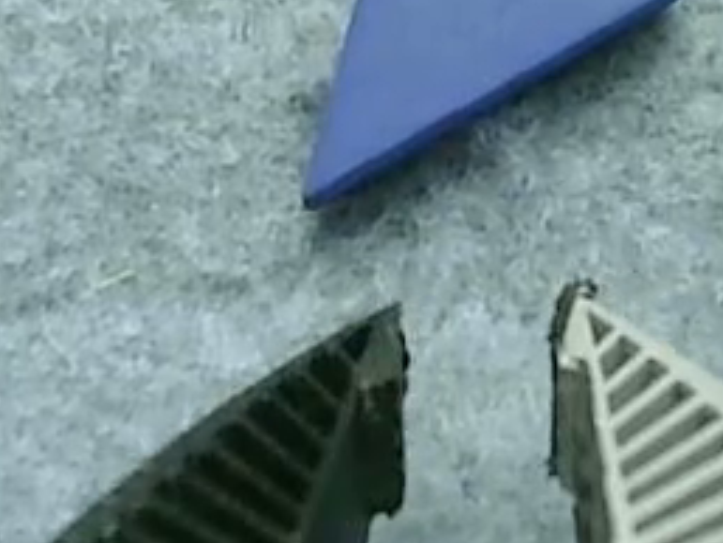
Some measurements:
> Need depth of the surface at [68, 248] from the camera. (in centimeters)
approximately 14.7cm
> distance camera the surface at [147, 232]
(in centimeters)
approximately 14.6cm
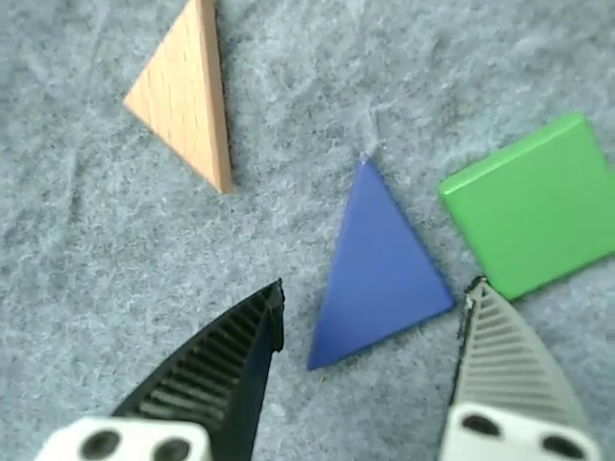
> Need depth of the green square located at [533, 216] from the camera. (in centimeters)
approximately 10.3cm
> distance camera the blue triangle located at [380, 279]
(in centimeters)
approximately 11.7cm
